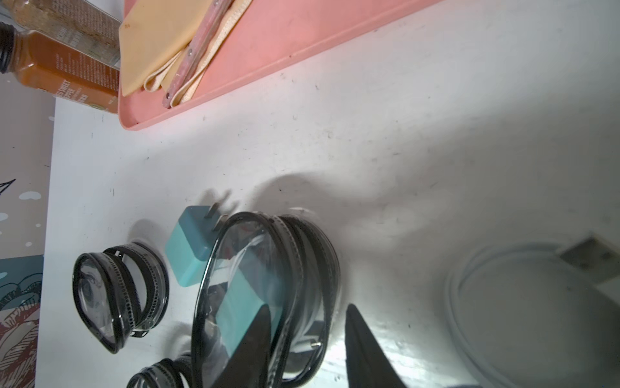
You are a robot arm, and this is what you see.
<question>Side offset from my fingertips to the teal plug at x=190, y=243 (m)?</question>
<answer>0.087 meters to the left</answer>
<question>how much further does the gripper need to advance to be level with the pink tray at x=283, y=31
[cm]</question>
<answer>approximately 13.0 centimeters</answer>
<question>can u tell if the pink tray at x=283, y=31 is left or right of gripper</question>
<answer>left</answer>
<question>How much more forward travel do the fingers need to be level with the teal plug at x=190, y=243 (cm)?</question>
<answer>approximately 6.3 centimeters</answer>
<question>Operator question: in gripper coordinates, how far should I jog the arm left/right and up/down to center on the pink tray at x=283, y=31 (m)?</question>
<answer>0.020 meters to the left, then 0.115 meters up</answer>
